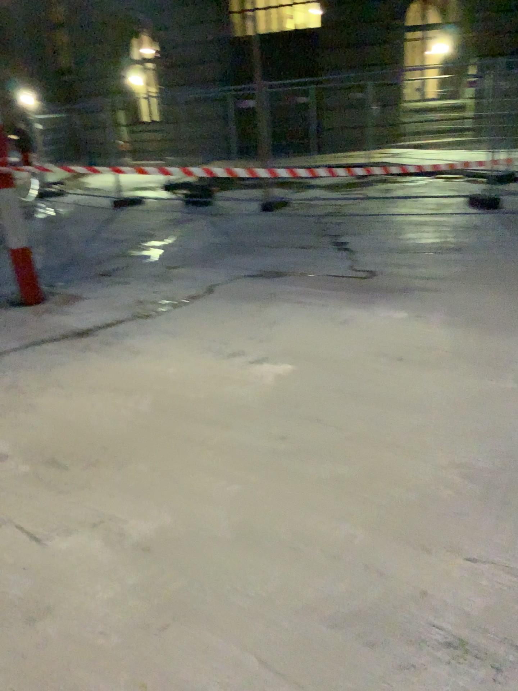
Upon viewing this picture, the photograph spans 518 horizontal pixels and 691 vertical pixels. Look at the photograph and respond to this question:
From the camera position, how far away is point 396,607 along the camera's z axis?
1.74 m

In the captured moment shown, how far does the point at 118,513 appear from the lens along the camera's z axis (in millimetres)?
2285

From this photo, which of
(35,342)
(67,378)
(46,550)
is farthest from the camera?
(35,342)

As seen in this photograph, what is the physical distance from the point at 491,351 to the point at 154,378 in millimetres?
2098

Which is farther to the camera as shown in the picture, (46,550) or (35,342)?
(35,342)

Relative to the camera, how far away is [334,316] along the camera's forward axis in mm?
4418

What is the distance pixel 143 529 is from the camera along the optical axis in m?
2.18

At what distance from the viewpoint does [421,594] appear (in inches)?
70.2

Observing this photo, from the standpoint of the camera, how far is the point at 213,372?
355cm

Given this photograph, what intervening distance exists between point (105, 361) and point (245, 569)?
223 cm

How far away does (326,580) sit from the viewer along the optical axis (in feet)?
6.11

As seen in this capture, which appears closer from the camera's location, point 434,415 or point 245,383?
point 434,415

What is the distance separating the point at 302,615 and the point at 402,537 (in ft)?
1.61

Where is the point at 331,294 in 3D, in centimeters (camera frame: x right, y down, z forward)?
(64, -38, 497)

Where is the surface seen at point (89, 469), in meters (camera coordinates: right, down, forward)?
(-0.77, 0.60, 2.60)

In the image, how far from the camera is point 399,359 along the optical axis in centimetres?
355

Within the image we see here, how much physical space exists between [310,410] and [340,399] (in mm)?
199

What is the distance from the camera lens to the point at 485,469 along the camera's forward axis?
7.77 ft

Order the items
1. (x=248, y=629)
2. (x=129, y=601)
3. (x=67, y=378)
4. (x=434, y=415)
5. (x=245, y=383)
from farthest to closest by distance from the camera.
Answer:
(x=67, y=378)
(x=245, y=383)
(x=434, y=415)
(x=129, y=601)
(x=248, y=629)

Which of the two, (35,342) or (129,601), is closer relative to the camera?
(129,601)

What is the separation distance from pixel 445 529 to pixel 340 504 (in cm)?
39

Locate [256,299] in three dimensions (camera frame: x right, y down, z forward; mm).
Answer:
(-13, -332, 4977)

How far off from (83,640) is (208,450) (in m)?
1.07
